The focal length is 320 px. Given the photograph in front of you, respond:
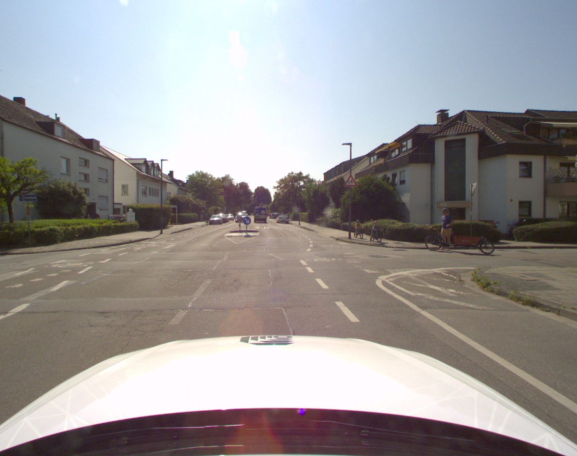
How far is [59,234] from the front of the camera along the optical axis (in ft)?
53.1

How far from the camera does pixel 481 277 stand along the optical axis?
7503 millimetres

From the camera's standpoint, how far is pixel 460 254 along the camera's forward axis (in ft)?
42.5

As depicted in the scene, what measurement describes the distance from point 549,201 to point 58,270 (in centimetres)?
3008

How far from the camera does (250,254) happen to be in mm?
11798

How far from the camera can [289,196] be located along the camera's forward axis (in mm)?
70947

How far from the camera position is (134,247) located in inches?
588

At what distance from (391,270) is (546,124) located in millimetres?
26071

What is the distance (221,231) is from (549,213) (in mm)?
24455

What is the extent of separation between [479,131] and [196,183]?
53687mm

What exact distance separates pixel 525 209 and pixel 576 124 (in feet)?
23.5

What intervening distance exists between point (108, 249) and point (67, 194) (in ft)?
40.9

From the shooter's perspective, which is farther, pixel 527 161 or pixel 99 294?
pixel 527 161

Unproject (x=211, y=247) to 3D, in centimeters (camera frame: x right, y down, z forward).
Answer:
(-358, 86, 1436)

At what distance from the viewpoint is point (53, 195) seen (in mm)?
21863

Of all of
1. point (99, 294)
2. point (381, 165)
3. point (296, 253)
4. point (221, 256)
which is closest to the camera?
point (99, 294)

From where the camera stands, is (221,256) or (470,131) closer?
(221,256)

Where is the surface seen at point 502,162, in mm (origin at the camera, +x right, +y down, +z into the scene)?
(15272, -4755, 24345)

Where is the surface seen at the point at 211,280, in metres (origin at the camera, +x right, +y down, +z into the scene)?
(-1.82, 1.19, 7.36)

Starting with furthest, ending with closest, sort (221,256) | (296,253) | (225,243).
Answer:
(225,243) → (296,253) → (221,256)

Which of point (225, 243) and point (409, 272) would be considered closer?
point (409, 272)

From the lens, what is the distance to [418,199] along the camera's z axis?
91.2 ft

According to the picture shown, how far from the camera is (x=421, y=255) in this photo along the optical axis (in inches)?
490
